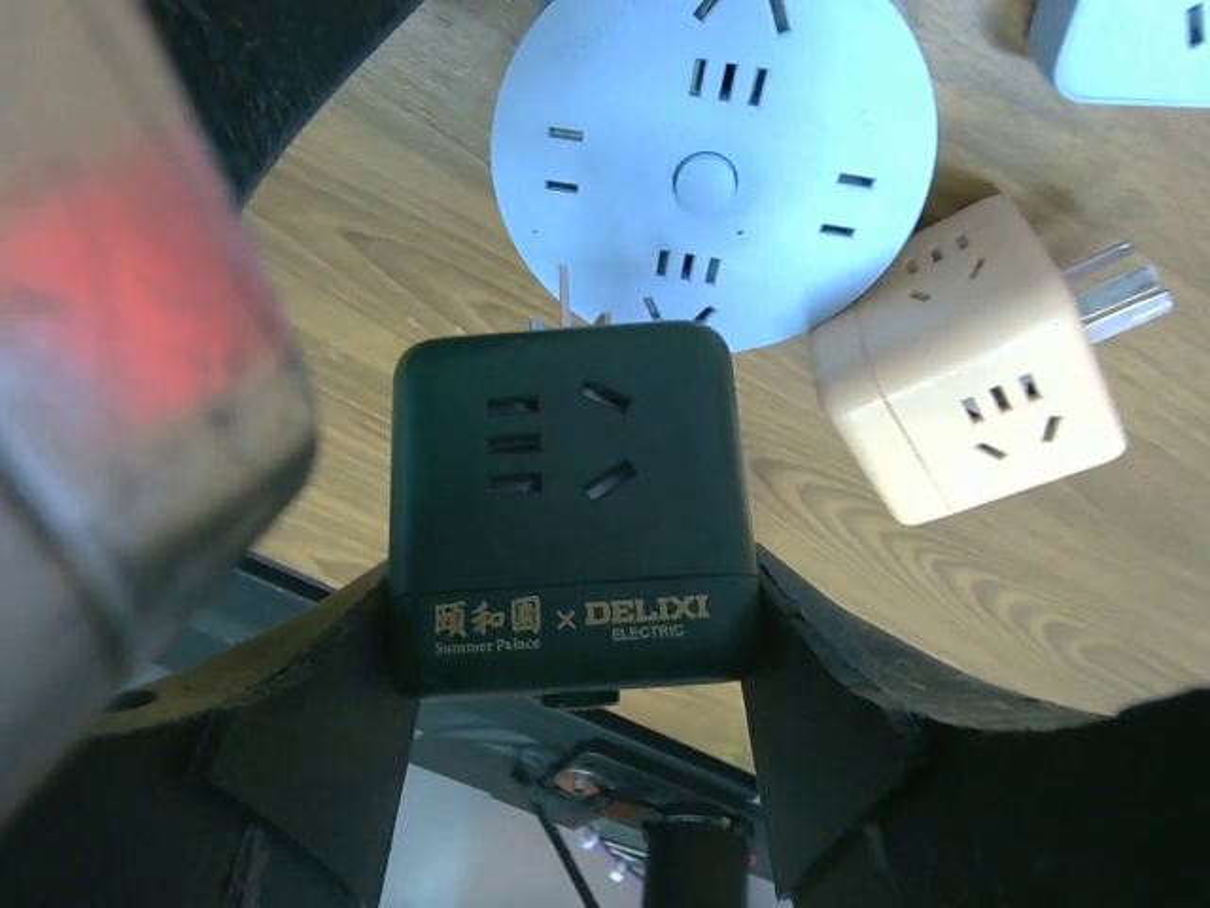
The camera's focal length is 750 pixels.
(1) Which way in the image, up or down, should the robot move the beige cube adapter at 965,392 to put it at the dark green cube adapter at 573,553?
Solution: down
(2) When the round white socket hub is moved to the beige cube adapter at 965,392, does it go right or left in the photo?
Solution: right
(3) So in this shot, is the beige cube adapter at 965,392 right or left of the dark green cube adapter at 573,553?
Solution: right
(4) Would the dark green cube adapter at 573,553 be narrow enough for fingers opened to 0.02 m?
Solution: no
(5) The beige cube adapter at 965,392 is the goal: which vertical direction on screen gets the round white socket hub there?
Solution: down
